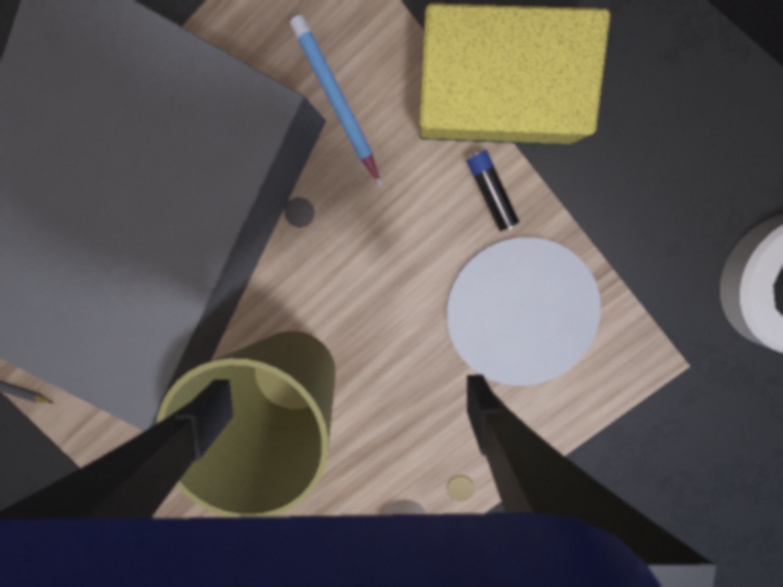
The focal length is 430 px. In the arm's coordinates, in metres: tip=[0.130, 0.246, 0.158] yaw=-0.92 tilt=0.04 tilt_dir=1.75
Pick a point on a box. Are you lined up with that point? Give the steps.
Box: at (133, 196)
Spot straight below the gripper: (377, 310)
Error right in the picture: about -0.122 m
Error up in the picture: about 0.078 m
Picture right, in the arm's axes = (cos(yaw), sin(yaw)) = (cos(-0.92), sin(-0.92)) = (0.606, -0.796)
Picture up, in the arm's axes = (-sin(yaw), cos(yaw)) = (0.796, 0.606)
Move = error right * picture right + error up * picture up = -0.122 * (0.606, -0.796) + 0.078 * (0.796, 0.606) = (-0.012, 0.144) m
Goal = tip + move = (0.130, 0.246) + (-0.012, 0.144) = (0.118, 0.390) m
Length of the move = sqrt((-0.012)^2 + 0.144^2) = 0.144 m
Lined up (within 0.02 m)? 0.144 >= 0.02, so no
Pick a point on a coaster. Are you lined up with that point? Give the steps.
Coaster: at (523, 311)
Spot straight below the gripper: (377, 310)
Error right in the picture: about 0.099 m
Error up in the picture: about -0.001 m
Picture right, in the arm's axes = (cos(yaw), sin(yaw)) = (cos(-0.92), sin(-0.92)) = (0.606, -0.796)
Picture up, in the arm's axes = (-sin(yaw), cos(yaw)) = (0.796, 0.606)
Move = error right * picture right + error up * picture up = 0.099 * (0.606, -0.796) + (-0.001) * (0.796, 0.606) = (0.059, -0.079) m
Goal = tip + move = (0.130, 0.246) + (0.059, -0.079) = (0.189, 0.167) m
Length of the move = sqrt(0.059^2 + (-0.079)^2) = 0.099 m
Lined up (within 0.02 m)? 0.099 >= 0.02, so no
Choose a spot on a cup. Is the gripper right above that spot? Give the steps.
Cup: at (263, 425)
Spot straight below the gripper: (377, 310)
Error right in the picture: about -0.074 m
Error up in the picture: about -0.069 m
Picture right, in the arm's axes = (cos(yaw), sin(yaw)) = (cos(-0.92), sin(-0.92)) = (0.606, -0.796)
Picture up, in the arm's axes = (-sin(yaw), cos(yaw)) = (0.796, 0.606)
Move = error right * picture right + error up * picture up = -0.074 * (0.606, -0.796) + (-0.069) * (0.796, 0.606) = (-0.100, 0.017) m
Goal = tip + move = (0.130, 0.246) + (-0.100, 0.017) = (0.030, 0.263) m
Length of the move = sqrt((-0.100)^2 + 0.017^2) = 0.101 m
Lined up (within 0.02 m)? 0.101 >= 0.02, so no
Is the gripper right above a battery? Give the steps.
Battery: at (493, 191)
Spot straight below the gripper: (377, 310)
Error right in the picture: about 0.075 m
Error up in the picture: about 0.077 m
Picture right, in the arm's axes = (cos(yaw), sin(yaw)) = (cos(-0.92), sin(-0.92)) = (0.606, -0.796)
Picture up, in the arm's axes = (-sin(yaw), cos(yaw)) = (0.796, 0.606)
Move = error right * picture right + error up * picture up = 0.075 * (0.606, -0.796) + 0.077 * (0.796, 0.606) = (0.107, -0.013) m
Goal = tip + move = (0.130, 0.246) + (0.107, -0.013) = (0.237, 0.233) m
Length of the move = sqrt(0.107^2 + (-0.013)^2) = 0.108 m
Lined up (within 0.02 m)? 0.108 >= 0.02, so no
